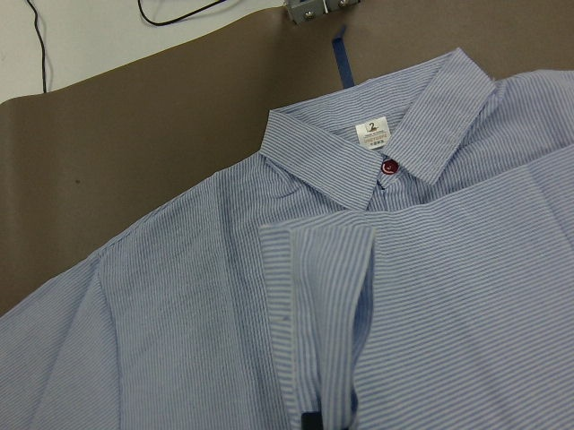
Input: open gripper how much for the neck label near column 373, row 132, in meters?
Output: 0.027 m
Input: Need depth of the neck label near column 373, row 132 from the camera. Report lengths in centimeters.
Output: 34.3 cm
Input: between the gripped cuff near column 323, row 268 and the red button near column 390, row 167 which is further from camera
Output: the red button
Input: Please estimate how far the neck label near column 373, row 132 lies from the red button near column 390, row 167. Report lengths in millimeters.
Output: 36 mm
